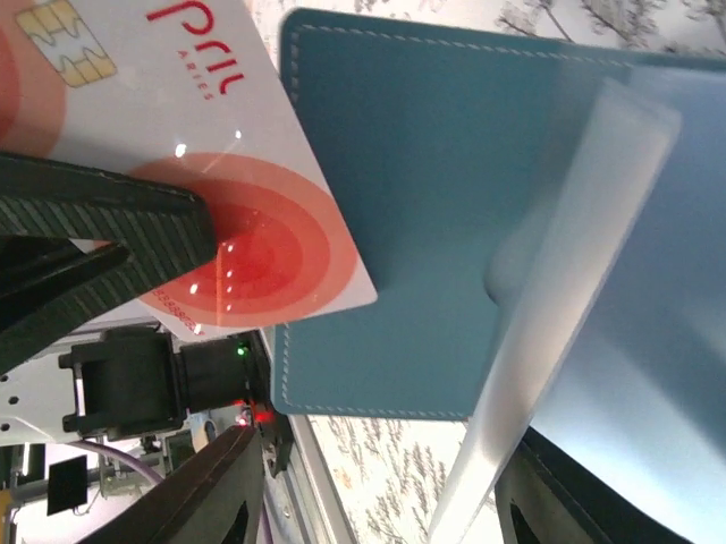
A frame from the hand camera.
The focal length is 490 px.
Quick sanity check: point (323,100) more than 240 mm out from the camera? No
Quick sanity check: point (247,178) more than 38 mm out from the camera? Yes
Quick sanity check: point (64,234) more than 50 mm out from the camera? Yes
Quick sanity check: point (228,129) more than 50 mm out from the camera? Yes
Quick sanity check: point (58,306) more than 170 mm out from the camera? No
Quick sanity check: point (455,332) more than 200 mm out from the camera? No
Camera distance of point (8,244), in millimeters? About 113 mm.
